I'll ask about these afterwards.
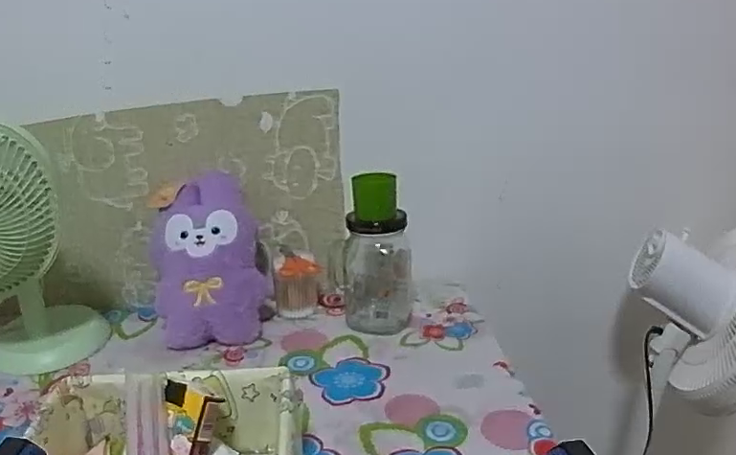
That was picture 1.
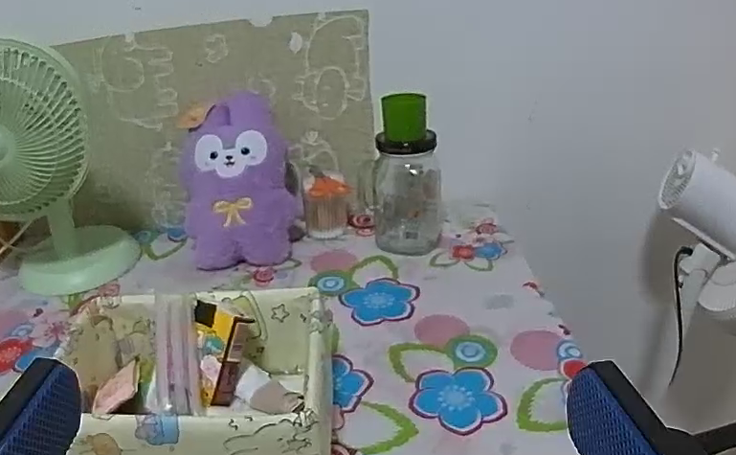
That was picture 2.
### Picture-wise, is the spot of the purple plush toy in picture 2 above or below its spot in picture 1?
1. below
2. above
2.

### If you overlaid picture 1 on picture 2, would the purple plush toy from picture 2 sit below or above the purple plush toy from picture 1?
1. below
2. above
2.

